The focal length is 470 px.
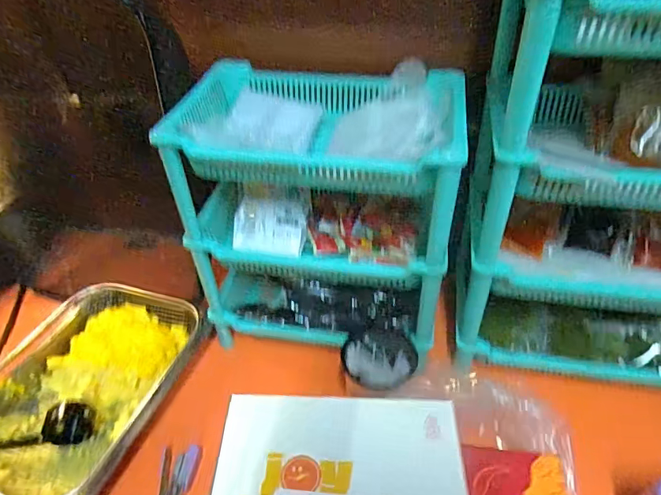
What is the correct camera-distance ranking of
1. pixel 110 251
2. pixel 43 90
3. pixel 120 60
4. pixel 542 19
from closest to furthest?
pixel 542 19 → pixel 43 90 → pixel 120 60 → pixel 110 251

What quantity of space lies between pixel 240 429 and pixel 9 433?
533 millimetres

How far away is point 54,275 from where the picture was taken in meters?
0.832

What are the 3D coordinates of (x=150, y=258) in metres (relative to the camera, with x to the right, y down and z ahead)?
(-0.378, 0.024, 0.981)

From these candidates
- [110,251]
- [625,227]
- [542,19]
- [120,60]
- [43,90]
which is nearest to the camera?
[542,19]

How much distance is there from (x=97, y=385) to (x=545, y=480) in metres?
0.547

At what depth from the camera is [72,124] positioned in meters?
0.803

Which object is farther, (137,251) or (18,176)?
(137,251)

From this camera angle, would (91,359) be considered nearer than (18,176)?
Yes

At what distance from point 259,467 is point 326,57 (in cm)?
84.4

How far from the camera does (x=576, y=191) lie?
0.437 metres

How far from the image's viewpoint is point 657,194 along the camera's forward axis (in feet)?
1.391

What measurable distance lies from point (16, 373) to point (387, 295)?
502mm

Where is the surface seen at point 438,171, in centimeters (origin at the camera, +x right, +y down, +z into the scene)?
(9.9, -7.0, 42.8)

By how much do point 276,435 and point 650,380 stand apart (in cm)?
55.1

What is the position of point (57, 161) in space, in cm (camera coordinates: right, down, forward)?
(-46.9, -14.7, 80.2)

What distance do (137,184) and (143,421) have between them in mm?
528

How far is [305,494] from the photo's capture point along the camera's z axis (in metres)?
0.196

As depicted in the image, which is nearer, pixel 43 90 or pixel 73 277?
pixel 43 90

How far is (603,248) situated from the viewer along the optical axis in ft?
1.926

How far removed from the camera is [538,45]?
0.357 meters

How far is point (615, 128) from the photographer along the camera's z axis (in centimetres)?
48.7

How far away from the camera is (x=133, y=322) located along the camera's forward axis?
2.131 ft
